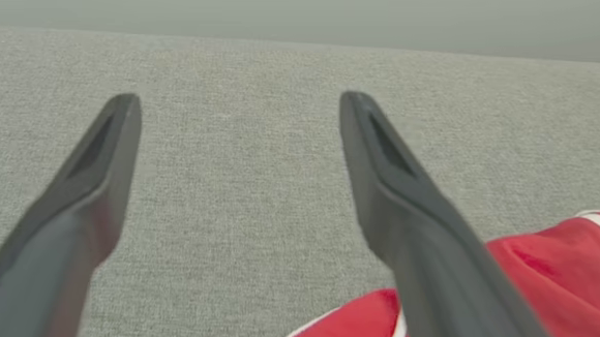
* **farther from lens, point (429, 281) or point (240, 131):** point (240, 131)
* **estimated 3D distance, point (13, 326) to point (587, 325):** 0.25 m
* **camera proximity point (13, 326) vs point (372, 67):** point (13, 326)
